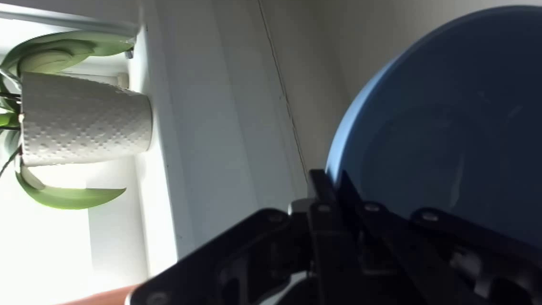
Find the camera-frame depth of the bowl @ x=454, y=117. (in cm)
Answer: 17.8 cm
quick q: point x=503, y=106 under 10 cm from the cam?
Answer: no
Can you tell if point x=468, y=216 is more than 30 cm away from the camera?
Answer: no
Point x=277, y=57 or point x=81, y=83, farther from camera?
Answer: point x=277, y=57
